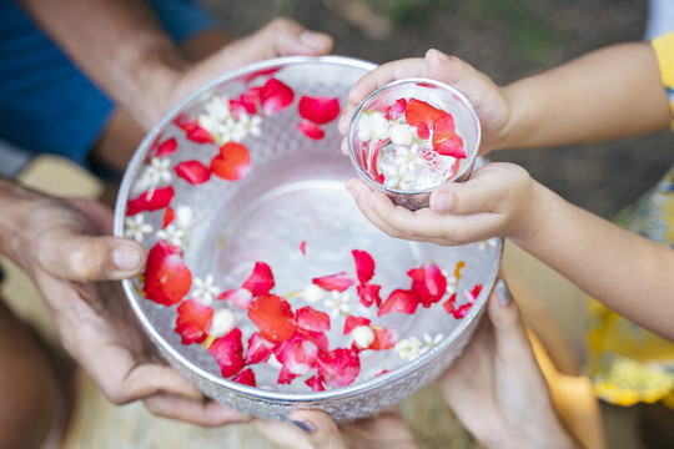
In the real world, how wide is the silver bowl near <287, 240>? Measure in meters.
0.230 m
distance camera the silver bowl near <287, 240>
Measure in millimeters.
I'd say 621 mm.
